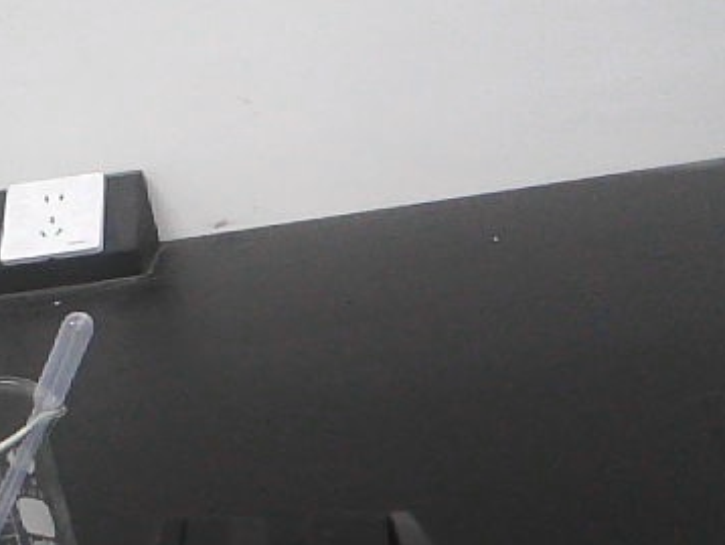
From where the camera stands, is the pipette at x=21, y=456 or pixel x=146, y=475 closer?
pipette at x=21, y=456
Say the depth of pixel x=150, y=260. I need it in cm.
82.0
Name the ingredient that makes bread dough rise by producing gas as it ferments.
Yeast
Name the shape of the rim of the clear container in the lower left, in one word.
Round
Distance of pixel x=414, y=173 from the lens? I need it in cm.
87.1
Which has the larger distance to the camera, pixel x=600, y=102 or pixel x=156, y=493?
pixel x=600, y=102
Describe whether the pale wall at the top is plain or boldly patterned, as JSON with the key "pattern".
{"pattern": "plain"}
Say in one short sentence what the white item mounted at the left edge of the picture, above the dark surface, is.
It is a power socket.
